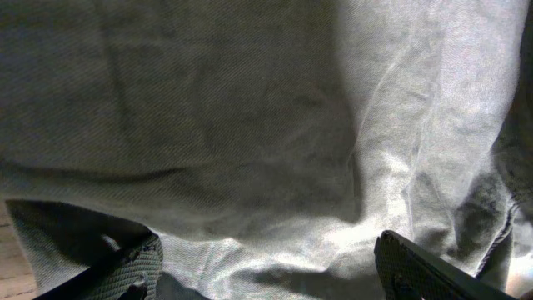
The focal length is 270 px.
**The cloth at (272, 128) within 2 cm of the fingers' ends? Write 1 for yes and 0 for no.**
0

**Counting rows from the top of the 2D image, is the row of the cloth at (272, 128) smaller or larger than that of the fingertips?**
smaller

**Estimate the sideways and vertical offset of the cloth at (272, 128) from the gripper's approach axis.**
right 0.2 cm; up 3.4 cm

